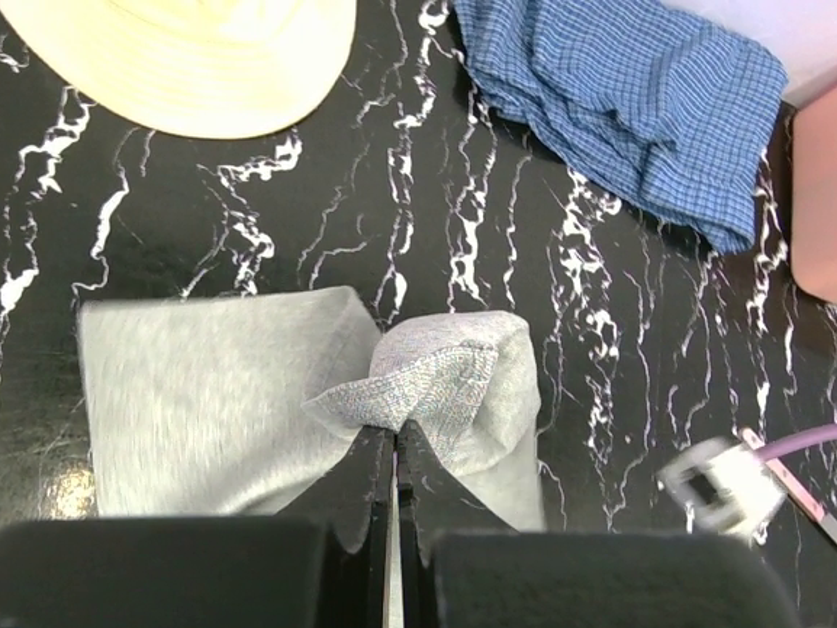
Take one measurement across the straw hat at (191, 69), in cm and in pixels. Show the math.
Actual size ≈ 19.0 cm
Edge pixels: (55, 69), (341, 69)
Apparent size = 341 − 55 = 286 px
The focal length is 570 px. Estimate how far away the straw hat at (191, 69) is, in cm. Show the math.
Distance from the camera = focal length × actual size ÷ apparent size = 570 × 19.0 ÷ 286 = 37.9 cm
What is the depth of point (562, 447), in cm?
44.2
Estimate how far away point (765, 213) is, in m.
0.577
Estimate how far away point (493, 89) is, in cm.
45.9
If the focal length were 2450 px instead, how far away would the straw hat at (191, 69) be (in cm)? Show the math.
Distance from the camera = focal length × actual size ÷ apparent size = 2450 × 19.0 ÷ 286 = 162.8 cm
